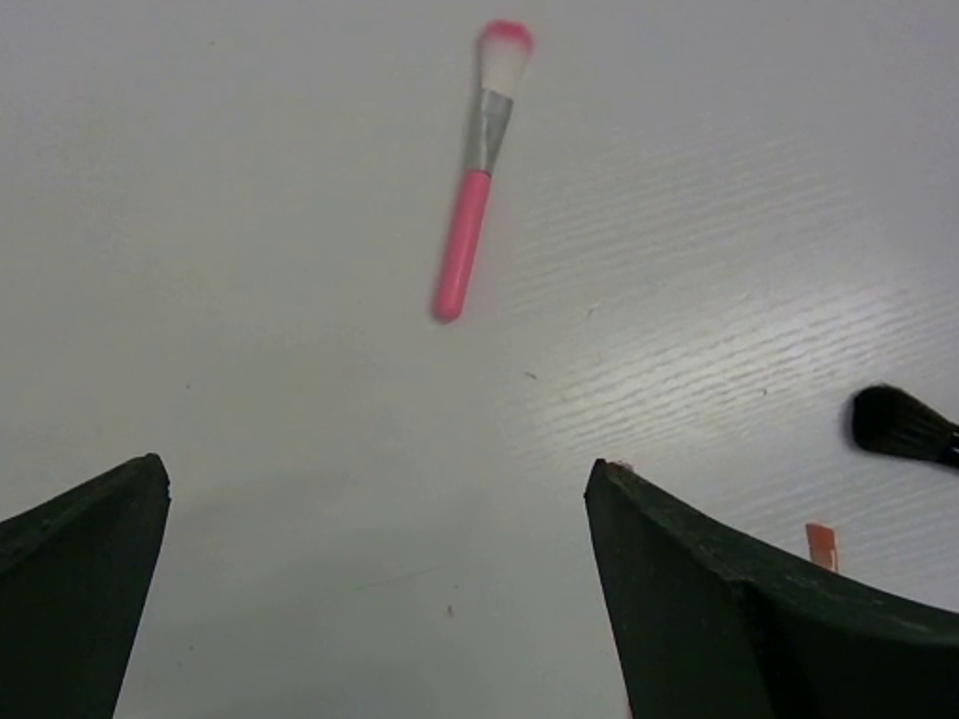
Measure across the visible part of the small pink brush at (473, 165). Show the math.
Physical size ≈ 12.5 cm
Opposite edges: (434, 312), (512, 22)
Apparent size = sqrt((512 - 434)^2 + (312 - 22)^2) = 300 px
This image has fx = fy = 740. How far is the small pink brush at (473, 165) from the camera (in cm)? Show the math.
Distance = focal length * physical size / apparent size = 740 * 12.5 / 300 = 30.8 cm
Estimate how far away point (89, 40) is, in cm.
31.4
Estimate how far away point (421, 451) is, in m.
0.284
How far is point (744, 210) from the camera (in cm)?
28.5
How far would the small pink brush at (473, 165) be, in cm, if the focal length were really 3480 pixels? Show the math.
Distance = focal length * physical size / apparent size = 3480 * 12.5 / 300 = 145.0 cm
